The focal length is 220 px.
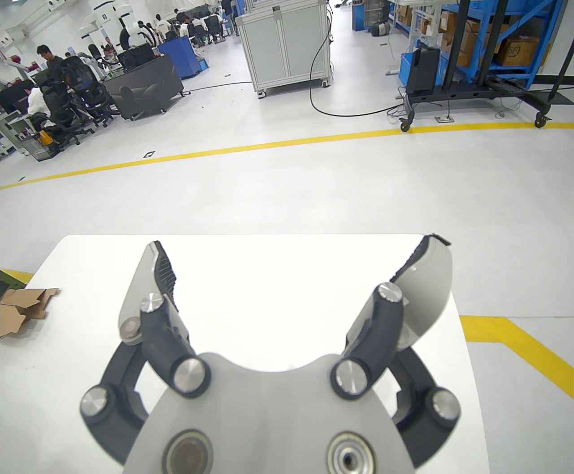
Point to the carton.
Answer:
(22, 305)

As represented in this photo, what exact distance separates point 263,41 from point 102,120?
2.796 metres

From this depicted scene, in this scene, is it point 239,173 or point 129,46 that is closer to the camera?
point 239,173

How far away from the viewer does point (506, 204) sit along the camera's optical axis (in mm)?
1075

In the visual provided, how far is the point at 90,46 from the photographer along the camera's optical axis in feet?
7.884

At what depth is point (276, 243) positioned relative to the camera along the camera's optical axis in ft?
1.530

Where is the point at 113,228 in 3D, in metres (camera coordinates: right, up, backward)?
(-1.305, 0.038, -1.669)

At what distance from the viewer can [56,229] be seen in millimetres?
1826

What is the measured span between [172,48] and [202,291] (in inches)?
200.93

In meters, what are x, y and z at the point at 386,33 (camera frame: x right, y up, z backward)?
(2.178, 3.977, -3.870)

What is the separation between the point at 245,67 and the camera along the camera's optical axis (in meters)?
3.915

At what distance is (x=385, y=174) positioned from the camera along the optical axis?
4.694ft

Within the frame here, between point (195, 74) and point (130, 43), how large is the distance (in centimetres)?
203.1

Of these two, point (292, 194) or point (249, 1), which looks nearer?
point (292, 194)

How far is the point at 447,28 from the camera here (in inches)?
66.10

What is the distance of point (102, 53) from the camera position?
8.183ft

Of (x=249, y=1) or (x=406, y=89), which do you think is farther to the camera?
(x=249, y=1)

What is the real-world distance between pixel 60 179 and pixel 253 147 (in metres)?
2.560
